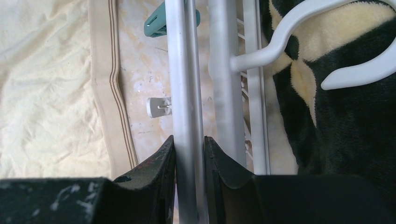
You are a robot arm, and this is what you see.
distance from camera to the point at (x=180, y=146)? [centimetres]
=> 11.8cm, roughly.
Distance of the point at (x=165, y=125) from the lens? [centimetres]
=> The camera is 25.6cm from the point at (x=165, y=125).
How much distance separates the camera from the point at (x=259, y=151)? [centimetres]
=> Around 20.8cm.
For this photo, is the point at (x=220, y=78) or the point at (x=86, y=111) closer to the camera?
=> The point at (x=220, y=78) is nearer.
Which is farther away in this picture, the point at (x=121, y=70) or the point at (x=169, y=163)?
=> Probably the point at (x=121, y=70).
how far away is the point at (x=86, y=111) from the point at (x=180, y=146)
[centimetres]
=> My estimate is 19.7cm.
